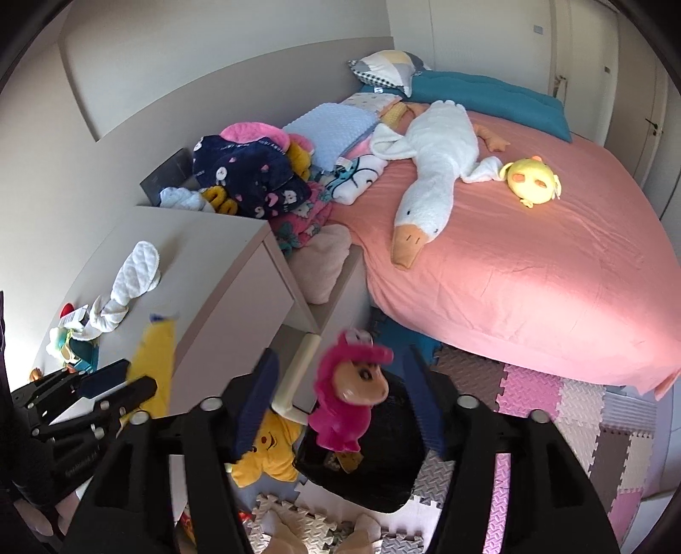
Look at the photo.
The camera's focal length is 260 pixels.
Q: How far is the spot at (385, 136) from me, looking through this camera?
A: The spot at (385, 136) sits 80.5 centimetres from the camera.
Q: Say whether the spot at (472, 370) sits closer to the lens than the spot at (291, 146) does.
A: No
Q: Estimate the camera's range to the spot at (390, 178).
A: Measured from the camera, the spot at (390, 178) is 79.7 centimetres away.
